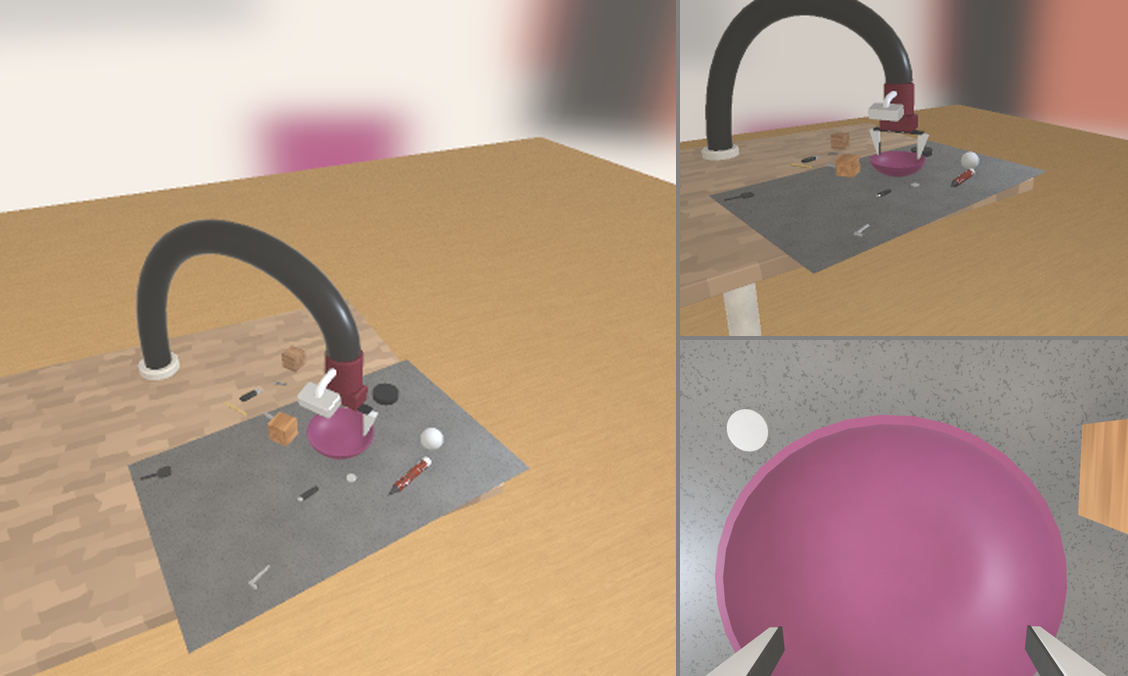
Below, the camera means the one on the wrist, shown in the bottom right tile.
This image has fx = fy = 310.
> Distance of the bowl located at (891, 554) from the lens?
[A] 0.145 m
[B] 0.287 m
[A]
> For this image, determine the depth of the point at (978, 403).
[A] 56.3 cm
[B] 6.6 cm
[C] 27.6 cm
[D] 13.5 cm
[D]
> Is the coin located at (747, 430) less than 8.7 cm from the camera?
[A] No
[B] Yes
[A]
